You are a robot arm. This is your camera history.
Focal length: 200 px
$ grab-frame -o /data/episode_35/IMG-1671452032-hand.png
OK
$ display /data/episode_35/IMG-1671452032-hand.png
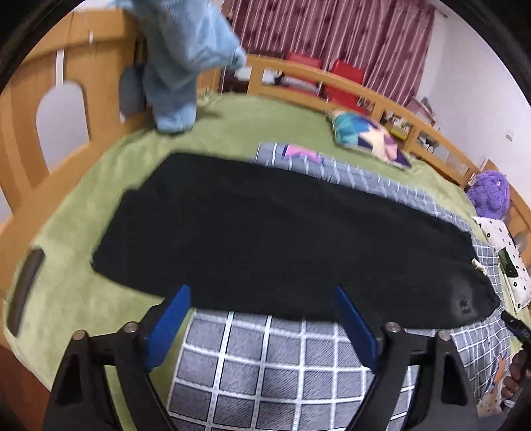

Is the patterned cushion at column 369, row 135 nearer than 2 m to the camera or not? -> Yes
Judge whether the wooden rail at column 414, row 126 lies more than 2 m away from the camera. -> No
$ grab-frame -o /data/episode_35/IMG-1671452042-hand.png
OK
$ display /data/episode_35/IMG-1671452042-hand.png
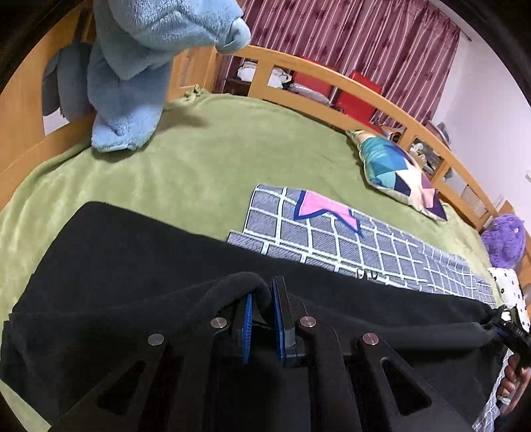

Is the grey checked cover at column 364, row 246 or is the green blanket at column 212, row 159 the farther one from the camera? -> green blanket
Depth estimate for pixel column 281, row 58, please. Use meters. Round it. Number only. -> 0.54
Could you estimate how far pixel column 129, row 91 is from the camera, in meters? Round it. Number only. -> 0.23
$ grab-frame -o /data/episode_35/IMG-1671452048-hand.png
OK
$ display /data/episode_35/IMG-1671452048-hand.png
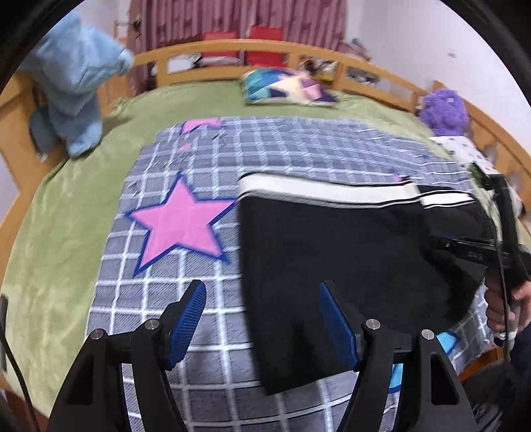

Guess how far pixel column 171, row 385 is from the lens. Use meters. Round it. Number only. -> 0.14
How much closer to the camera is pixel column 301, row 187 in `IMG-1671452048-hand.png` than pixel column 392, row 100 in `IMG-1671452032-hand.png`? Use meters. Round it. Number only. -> 1.39
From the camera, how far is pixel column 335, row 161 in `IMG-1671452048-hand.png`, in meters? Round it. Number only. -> 0.37
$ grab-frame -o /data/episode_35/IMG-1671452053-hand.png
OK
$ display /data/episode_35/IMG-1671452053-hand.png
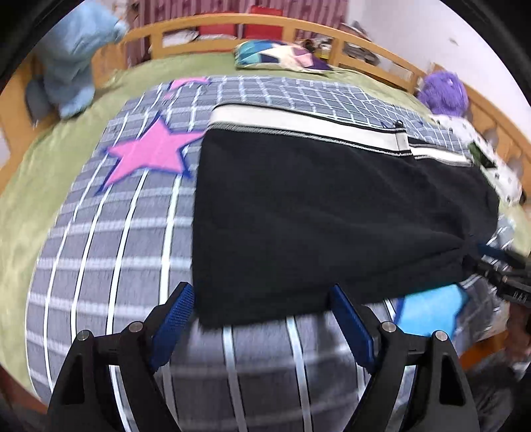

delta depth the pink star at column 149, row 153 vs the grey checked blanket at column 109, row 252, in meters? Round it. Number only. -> 0.08
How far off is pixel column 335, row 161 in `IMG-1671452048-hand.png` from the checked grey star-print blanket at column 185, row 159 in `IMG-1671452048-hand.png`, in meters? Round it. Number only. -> 0.29
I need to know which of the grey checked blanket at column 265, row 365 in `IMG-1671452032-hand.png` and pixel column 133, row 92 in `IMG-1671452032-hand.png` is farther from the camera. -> pixel column 133, row 92 in `IMG-1671452032-hand.png`
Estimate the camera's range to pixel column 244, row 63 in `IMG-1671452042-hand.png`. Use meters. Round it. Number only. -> 1.26
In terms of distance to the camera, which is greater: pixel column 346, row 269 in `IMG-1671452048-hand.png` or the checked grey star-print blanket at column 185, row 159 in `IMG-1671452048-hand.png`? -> checked grey star-print blanket at column 185, row 159 in `IMG-1671452048-hand.png`
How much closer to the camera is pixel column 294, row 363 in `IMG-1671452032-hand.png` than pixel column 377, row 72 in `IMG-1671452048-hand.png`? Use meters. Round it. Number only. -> 0.58
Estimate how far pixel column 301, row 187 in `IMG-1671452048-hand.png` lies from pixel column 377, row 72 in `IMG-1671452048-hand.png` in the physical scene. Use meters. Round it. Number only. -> 1.15
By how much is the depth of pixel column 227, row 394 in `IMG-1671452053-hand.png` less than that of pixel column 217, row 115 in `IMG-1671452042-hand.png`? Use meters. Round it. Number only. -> 0.41
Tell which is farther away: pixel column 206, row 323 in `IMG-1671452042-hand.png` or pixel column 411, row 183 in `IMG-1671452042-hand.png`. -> pixel column 411, row 183 in `IMG-1671452042-hand.png`
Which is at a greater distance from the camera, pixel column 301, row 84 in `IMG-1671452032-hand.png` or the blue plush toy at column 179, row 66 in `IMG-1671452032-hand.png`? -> pixel column 301, row 84 in `IMG-1671452032-hand.png`
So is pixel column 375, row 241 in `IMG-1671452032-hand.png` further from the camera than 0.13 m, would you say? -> Yes
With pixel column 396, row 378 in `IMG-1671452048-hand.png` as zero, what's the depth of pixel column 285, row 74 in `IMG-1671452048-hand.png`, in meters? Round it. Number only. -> 0.49
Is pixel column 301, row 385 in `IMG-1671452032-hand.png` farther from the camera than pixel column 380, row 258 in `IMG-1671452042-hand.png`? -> No
